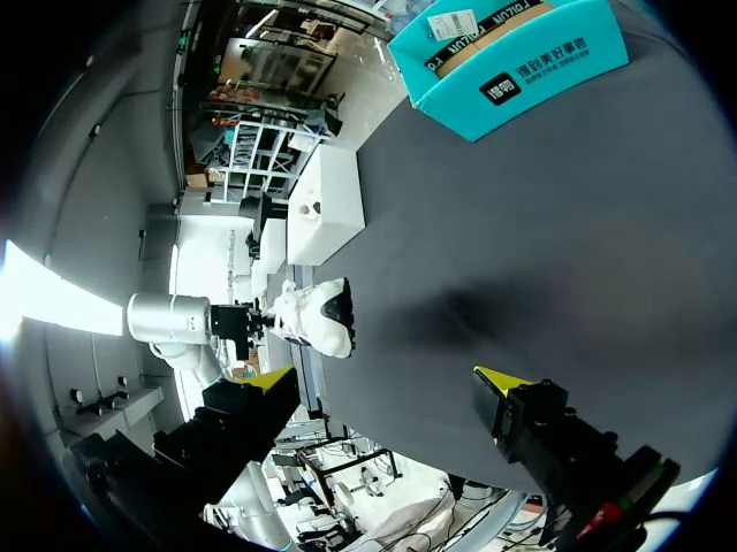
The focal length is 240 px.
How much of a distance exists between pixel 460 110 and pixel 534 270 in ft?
0.929

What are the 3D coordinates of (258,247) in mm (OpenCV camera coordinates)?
(-2146, -594, 3642)

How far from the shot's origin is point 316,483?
4.562ft

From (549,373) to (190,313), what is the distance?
615mm

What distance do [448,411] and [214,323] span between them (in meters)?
0.502

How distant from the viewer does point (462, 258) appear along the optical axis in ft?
1.412

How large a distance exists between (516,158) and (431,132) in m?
0.238

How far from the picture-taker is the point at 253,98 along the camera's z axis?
215.6cm

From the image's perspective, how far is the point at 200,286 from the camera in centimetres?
361.5

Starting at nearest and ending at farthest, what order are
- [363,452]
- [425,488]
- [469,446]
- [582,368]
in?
1. [582,368]
2. [469,446]
3. [425,488]
4. [363,452]

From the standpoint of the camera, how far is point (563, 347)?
0.272 meters

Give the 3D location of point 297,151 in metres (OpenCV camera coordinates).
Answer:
(-1.628, -2.432, 3.769)

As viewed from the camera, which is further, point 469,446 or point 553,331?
point 469,446

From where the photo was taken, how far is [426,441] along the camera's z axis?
0.484 m

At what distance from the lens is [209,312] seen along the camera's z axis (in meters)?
0.373

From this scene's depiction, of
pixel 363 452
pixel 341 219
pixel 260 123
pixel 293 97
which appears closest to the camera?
pixel 341 219

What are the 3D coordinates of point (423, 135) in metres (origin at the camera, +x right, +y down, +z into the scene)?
(0.090, -0.358, 0.501)

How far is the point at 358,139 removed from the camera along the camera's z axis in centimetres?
236.9

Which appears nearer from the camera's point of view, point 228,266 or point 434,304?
point 434,304

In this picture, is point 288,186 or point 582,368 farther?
point 288,186

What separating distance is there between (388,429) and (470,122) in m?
0.769

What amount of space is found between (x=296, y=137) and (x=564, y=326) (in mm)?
3742

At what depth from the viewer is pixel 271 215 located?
3468 millimetres
